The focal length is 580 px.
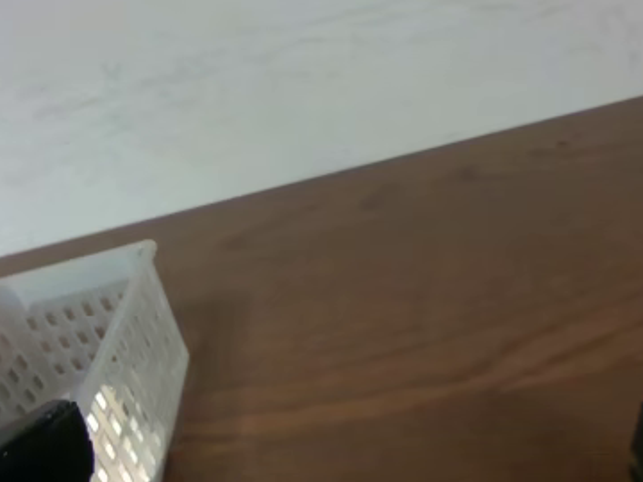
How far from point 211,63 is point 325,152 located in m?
0.14

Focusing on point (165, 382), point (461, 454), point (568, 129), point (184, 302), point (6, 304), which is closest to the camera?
point (461, 454)

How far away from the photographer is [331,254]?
486mm

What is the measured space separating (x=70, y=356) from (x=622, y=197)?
0.43 meters

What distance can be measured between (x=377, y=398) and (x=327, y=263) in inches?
6.34

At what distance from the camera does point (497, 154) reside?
55.9cm

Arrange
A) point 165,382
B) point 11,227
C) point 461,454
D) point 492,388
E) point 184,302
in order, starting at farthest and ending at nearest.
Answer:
point 11,227
point 184,302
point 165,382
point 492,388
point 461,454

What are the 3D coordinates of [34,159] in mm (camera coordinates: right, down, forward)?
(-300, -85, 620)

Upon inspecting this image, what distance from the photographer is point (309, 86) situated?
580 millimetres

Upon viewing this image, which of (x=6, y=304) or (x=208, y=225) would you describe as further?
(x=208, y=225)

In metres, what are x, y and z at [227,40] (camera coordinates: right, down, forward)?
(-0.089, -0.192, 0.556)

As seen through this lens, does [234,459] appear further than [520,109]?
No

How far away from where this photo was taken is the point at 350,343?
382mm

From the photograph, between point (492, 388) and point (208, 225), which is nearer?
point (492, 388)

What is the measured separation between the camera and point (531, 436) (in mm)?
285

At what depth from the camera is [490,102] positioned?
59.1cm

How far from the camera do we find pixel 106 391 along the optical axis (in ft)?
0.92

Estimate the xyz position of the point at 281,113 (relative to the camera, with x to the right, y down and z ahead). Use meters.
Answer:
(-0.040, -0.131, 0.594)

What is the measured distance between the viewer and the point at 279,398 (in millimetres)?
357

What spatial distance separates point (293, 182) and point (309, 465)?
37.1 cm

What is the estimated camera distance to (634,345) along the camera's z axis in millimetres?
314

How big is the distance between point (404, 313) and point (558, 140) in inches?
10.84

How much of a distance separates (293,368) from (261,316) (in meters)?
0.07
